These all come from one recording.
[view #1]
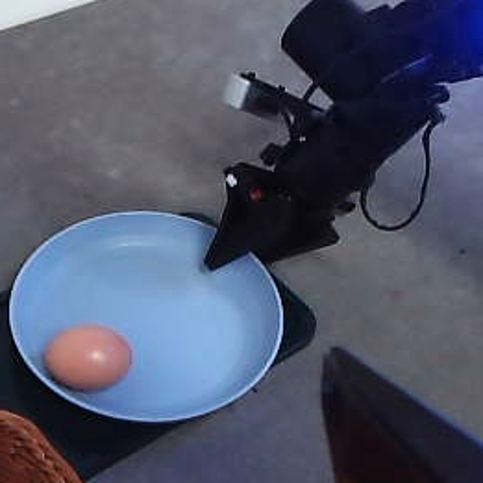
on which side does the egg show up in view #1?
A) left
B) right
A)

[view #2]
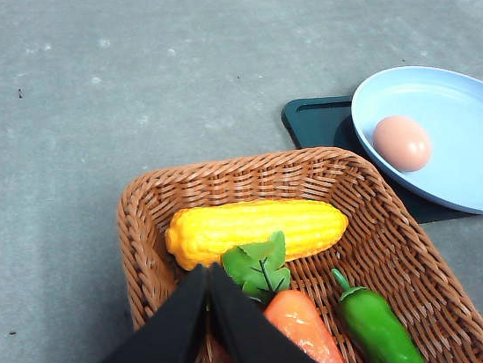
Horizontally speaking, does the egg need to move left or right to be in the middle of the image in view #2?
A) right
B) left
B)

